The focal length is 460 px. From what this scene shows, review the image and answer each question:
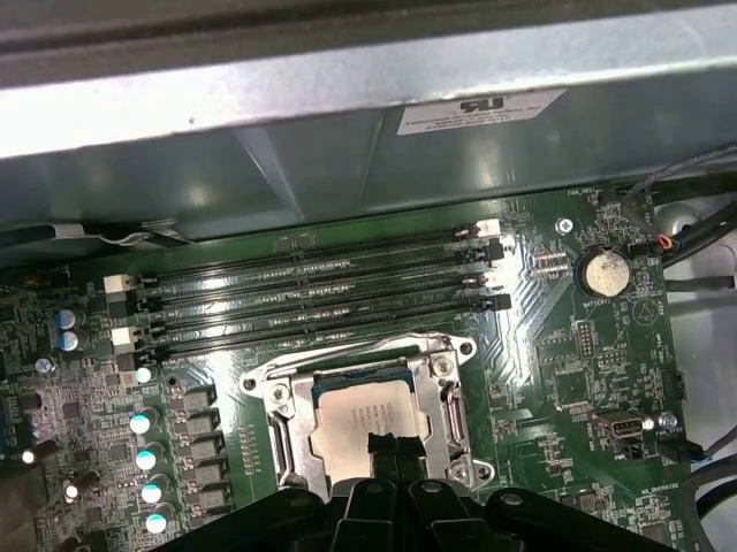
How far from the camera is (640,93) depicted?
9.4cm

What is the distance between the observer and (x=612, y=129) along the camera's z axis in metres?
0.119

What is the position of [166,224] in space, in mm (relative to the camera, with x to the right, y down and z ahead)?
(-78, -22, 175)

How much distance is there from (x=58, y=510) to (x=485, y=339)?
19.8cm

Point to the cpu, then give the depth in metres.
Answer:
(358, 405), 0.191 metres

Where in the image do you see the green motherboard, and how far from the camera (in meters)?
(564, 345), 0.205 meters

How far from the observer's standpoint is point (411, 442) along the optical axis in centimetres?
15.5

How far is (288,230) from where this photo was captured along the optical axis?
19.7 cm

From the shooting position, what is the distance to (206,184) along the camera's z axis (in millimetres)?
127

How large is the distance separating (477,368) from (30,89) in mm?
187

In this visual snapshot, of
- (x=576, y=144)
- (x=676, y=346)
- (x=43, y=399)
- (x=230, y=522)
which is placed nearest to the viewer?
(x=230, y=522)

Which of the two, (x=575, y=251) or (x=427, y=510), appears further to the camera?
(x=575, y=251)

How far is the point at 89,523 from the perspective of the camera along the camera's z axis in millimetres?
192

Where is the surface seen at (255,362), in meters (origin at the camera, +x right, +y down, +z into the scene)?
(-0.049, 0.035, 0.196)

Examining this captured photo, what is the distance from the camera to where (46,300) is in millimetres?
191

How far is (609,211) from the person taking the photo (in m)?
0.206

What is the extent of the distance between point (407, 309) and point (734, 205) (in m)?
0.169

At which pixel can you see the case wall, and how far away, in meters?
[344,148], 0.102 meters

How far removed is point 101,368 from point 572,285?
0.687 feet

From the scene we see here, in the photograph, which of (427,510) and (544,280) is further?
(544,280)
